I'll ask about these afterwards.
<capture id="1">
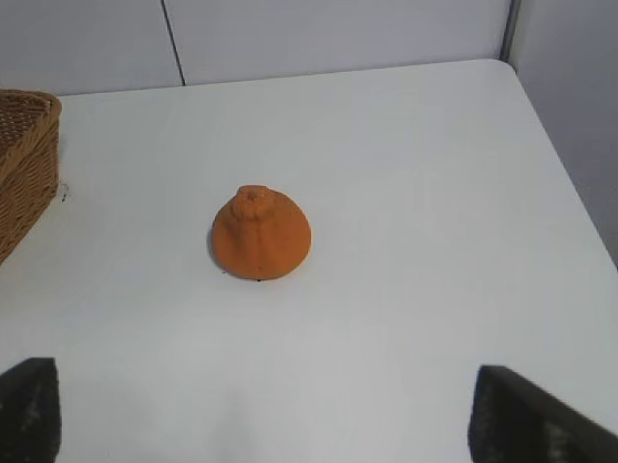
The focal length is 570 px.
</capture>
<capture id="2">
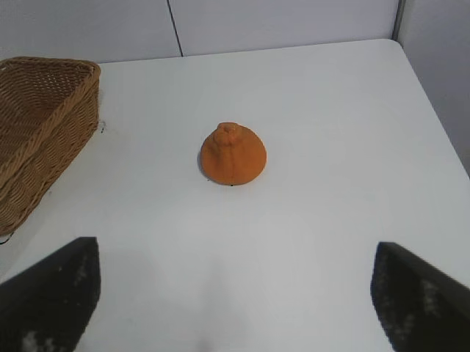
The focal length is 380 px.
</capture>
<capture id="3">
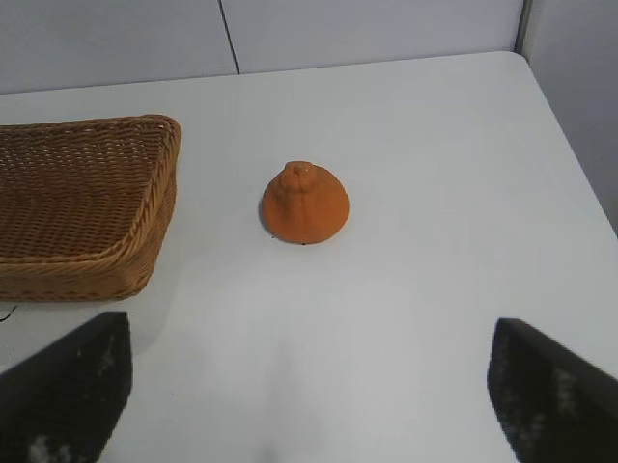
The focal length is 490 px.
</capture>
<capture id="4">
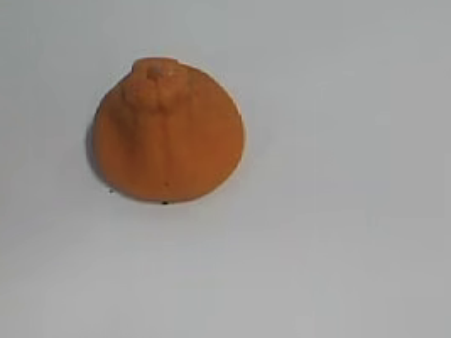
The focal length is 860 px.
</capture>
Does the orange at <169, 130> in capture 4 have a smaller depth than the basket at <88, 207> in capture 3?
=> yes
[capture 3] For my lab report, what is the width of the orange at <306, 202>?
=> 0.093 m
